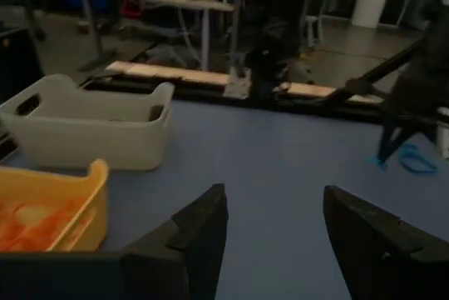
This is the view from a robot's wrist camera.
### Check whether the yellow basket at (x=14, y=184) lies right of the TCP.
No.

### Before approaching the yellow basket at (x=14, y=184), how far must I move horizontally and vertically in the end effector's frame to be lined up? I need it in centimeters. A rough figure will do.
Left: 27 cm / down: 8 cm.

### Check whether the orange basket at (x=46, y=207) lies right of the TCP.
No.

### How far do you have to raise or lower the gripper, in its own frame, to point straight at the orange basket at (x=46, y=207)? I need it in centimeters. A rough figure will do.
Down: 10 cm.

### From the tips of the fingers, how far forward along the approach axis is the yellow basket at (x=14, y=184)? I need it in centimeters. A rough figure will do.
16 cm.

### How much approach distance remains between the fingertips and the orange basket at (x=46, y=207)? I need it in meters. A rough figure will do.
0.16 m.

